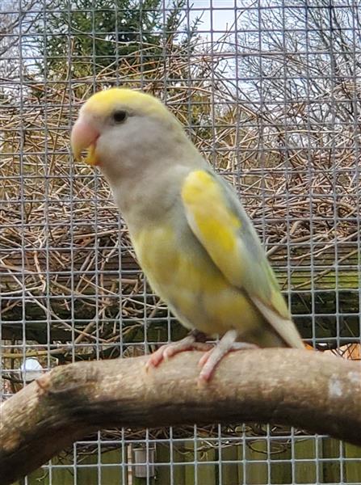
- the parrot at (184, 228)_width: 4.7 centimeters.
